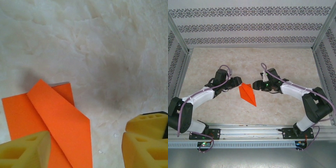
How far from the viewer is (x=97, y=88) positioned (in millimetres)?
274

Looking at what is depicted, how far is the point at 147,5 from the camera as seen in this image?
474 millimetres

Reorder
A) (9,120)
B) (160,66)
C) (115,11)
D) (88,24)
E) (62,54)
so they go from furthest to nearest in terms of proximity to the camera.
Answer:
1. (160,66)
2. (115,11)
3. (88,24)
4. (62,54)
5. (9,120)

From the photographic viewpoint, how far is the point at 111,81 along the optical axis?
30.5 cm

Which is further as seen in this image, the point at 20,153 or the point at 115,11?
the point at 115,11

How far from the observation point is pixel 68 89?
0.225m

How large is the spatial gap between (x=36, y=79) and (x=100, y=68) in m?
0.131

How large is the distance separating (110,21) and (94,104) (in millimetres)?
184

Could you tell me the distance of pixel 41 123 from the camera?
192 mm

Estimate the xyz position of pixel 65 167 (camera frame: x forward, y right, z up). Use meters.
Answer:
(0.210, -0.026, -0.118)

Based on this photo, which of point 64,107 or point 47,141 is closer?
point 47,141

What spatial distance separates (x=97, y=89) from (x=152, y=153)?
203 millimetres

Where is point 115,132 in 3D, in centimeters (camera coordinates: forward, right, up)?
(30.2, 6.4, -9.7)

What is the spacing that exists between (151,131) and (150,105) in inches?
9.34

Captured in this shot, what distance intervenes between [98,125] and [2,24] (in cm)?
20.9

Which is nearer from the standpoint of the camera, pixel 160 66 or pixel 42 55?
pixel 42 55

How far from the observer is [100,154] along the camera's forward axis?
26.5 cm

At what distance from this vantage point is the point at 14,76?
174 mm

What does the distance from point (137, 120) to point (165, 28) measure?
20.18 inches

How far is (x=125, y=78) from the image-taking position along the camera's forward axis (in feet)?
1.126

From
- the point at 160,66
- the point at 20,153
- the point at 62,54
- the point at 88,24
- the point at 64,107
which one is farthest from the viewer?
the point at 160,66

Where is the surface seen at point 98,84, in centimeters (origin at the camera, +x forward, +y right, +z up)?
(27.7, 2.7, 0.0)

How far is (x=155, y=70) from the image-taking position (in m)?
0.473
